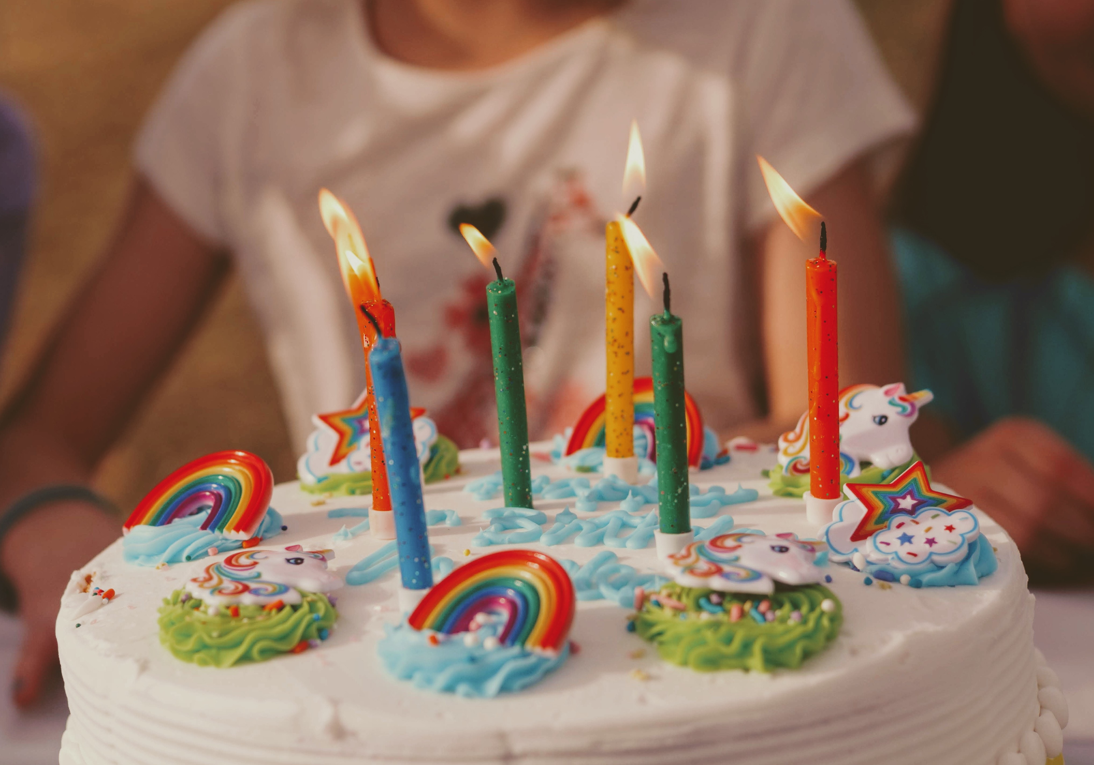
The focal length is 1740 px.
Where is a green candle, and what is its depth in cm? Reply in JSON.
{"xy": [669, 418], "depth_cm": 38.6}
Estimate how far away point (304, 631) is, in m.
0.375
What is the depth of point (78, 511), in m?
0.592
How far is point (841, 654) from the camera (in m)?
0.360
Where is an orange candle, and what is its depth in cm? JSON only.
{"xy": [385, 317], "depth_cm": 41.3}
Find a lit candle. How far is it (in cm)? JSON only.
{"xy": [815, 350], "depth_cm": 40.7}
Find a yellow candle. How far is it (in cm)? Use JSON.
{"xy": [619, 348], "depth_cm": 45.1}
